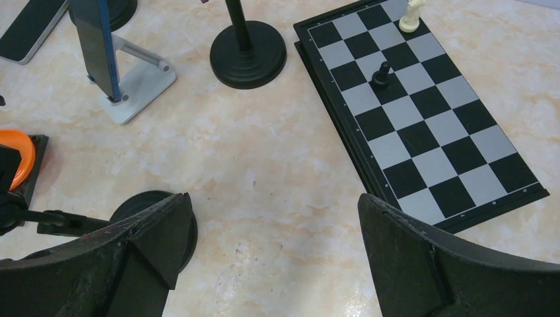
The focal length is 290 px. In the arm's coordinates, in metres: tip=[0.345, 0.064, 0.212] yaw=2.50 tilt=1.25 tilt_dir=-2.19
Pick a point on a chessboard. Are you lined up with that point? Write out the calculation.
Chessboard: pixel (440, 164)
Where the gripper would land if lowered vertically: (289, 242)
Gap right in the picture ≈ 0.167 m
Gap up in the picture ≈ 0.074 m
Picture right, in the arm's axes = (cos(yaw), sin(yaw)) = (cos(2.50), sin(2.50)) = (-0.801, 0.598)
Picture up, in the arm's axes = (-sin(yaw), cos(yaw)) = (-0.598, -0.801)
Move = gap right · picture right + gap up · picture up = 0.167 · (-0.801, 0.598) + 0.074 · (-0.598, -0.801) = (-0.178, 0.041) m
Goal = tip + move = (0.345, 0.064) + (-0.178, 0.041) = (0.167, 0.105) m
Length of the move = √((-0.178)² + 0.041²) = 0.183 m
Lined up (within 0.02 m)? 0.183 ≥ 0.02, so no
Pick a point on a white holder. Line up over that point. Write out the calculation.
White holder: pixel (152, 76)
Where the gripper would land if lowered vertically: (289, 242)
Gap right in the picture ≈ -0.197 m
Gap up in the picture ≈ 0.236 m
Picture right, in the arm's axes = (cos(yaw), sin(yaw)) = (cos(2.50), sin(2.50)) = (-0.801, 0.598)
Picture up, in the arm's axes = (-sin(yaw), cos(yaw)) = (-0.598, -0.801)
Move = gap right · picture right + gap up · picture up = -0.197 · (-0.801, 0.598) + 0.236 · (-0.598, -0.801) = (0.017, -0.307) m
Goal = tip + move = (0.345, 0.064) + (0.017, -0.307) = (0.362, -0.243) m
Length of the move = √(0.017² + (-0.307)²) = 0.307 m
Already lined up (within 0.02 m)? 0.307 ≥ 0.02, so no
